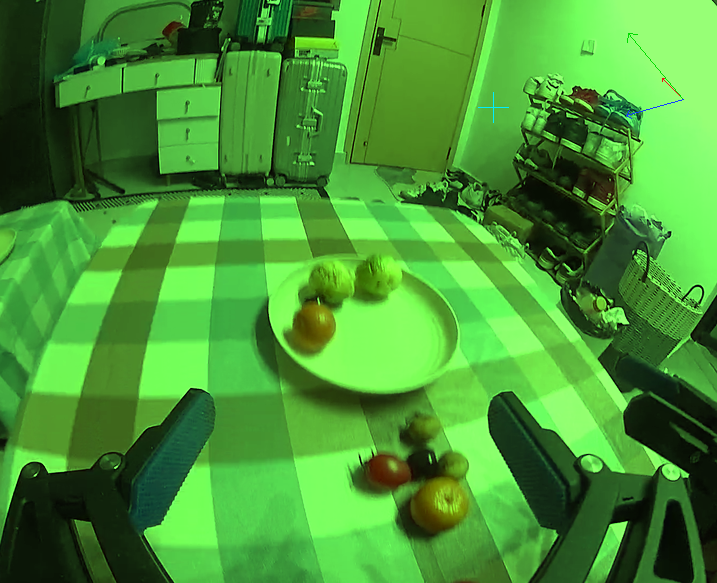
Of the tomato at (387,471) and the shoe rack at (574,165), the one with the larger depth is the shoe rack.
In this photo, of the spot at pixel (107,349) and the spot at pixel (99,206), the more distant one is the spot at pixel (99,206).
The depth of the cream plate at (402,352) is 332 millimetres.
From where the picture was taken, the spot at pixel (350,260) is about 407 millimetres away.
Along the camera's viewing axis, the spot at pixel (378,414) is 271 millimetres out.
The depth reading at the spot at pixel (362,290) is 396 millimetres.
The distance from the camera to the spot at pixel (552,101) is 1299 millimetres.
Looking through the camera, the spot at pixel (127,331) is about 279 millimetres away.
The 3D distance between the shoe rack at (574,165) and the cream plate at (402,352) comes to 1712 millimetres.
